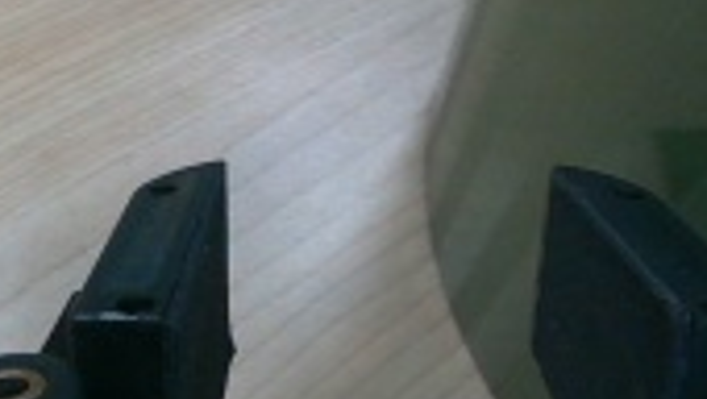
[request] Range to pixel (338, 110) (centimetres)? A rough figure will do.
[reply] 19 cm.
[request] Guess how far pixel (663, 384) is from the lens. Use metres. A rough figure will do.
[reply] 0.08 m.
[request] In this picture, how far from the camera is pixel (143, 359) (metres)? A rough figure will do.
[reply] 0.08 m.
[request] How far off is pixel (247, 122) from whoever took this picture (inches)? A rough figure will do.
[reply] 7 in.
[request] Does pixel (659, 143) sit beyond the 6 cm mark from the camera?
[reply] Yes.
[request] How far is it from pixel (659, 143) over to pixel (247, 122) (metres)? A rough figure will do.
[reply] 0.10 m.
